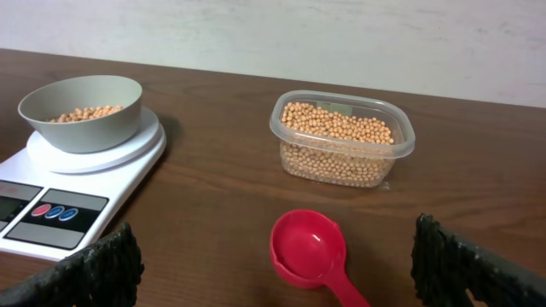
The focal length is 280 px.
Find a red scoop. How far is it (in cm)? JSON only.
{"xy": [308, 248], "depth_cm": 25.6}
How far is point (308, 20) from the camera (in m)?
0.523
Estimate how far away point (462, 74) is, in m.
0.546
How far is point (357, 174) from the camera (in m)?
0.315
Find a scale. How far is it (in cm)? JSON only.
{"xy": [65, 190], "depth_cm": 27.7}
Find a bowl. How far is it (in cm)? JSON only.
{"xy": [84, 136], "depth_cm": 27.8}
